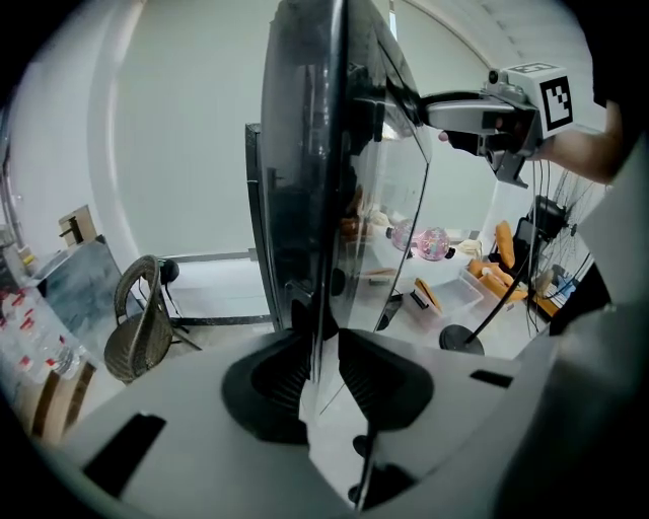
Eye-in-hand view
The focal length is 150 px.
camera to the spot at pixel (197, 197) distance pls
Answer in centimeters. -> I'd say 65.7cm.
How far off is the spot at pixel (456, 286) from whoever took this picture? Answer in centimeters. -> The spot at pixel (456, 286) sits about 121.6cm away.
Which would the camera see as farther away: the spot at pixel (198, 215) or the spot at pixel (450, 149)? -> The spot at pixel (450, 149) sits farther back.
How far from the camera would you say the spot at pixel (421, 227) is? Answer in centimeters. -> 113.4cm from the camera.
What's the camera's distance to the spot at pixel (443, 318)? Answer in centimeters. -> It's 89.0cm away.
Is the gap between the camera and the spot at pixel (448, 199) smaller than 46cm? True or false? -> false
